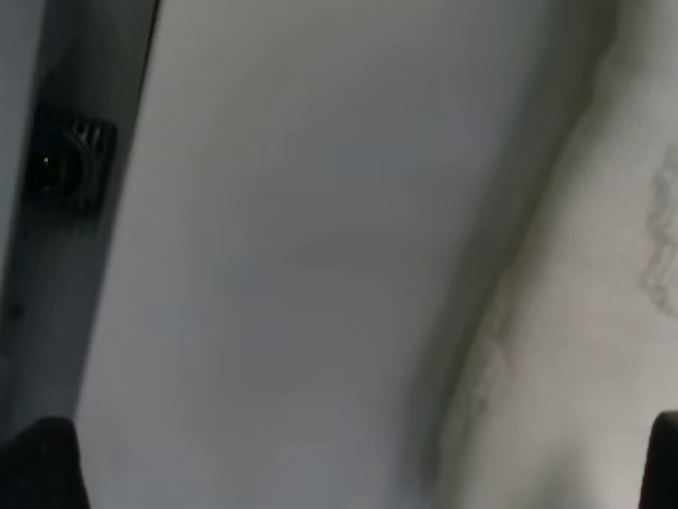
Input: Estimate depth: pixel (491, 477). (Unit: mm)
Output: 147 mm
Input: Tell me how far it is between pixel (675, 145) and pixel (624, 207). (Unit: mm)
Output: 14 mm
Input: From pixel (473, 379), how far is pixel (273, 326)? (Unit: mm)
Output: 41 mm
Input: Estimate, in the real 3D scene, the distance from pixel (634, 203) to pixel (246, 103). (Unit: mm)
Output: 73 mm
